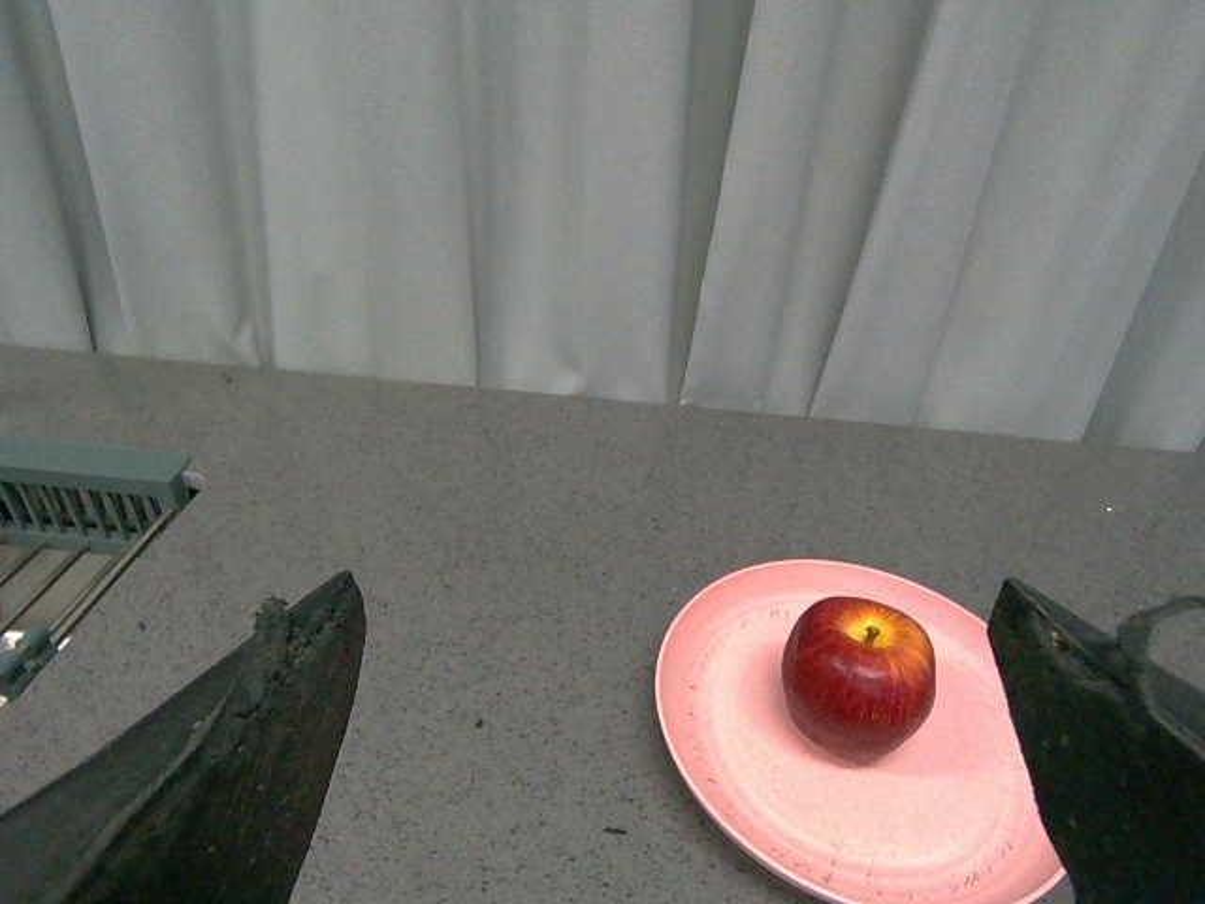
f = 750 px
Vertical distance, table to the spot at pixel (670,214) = 19 centimetres.
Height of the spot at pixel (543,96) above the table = 27 centimetres.
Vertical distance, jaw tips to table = 28 centimetres.
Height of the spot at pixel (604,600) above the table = 0 centimetres.
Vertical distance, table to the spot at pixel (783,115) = 27 centimetres.
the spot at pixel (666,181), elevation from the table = 21 centimetres.
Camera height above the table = 35 centimetres.
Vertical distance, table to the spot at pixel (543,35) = 31 centimetres.
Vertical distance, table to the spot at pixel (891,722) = 6 centimetres.
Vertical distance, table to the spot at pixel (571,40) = 31 centimetres.
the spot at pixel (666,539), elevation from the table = 0 centimetres.
